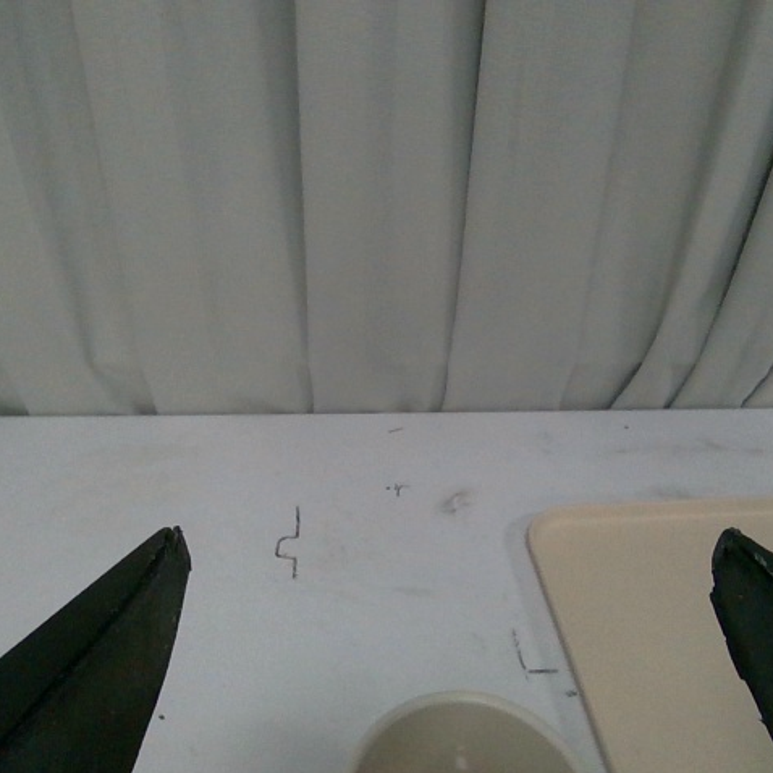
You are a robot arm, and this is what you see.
The beige rectangular plastic tray at pixel (625, 566) would fall on which page of a book spread, right or left, if the image is printed as-is?
Right
If the gripper and the cream-white round mug were listed in the camera's left-to-right order, would the cream-white round mug come first?
No
Which word, right or left, makes 'the cream-white round mug is not to the ___ of the gripper' true from the camera's view?
Left
